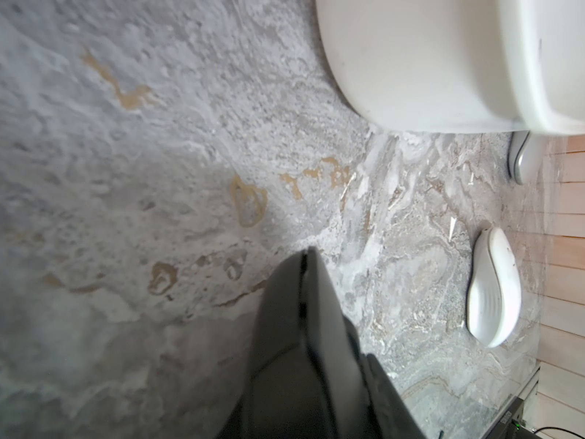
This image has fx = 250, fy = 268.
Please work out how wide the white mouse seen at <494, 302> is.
It's about 4.7 cm across.
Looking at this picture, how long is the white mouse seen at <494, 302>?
10.5 cm.
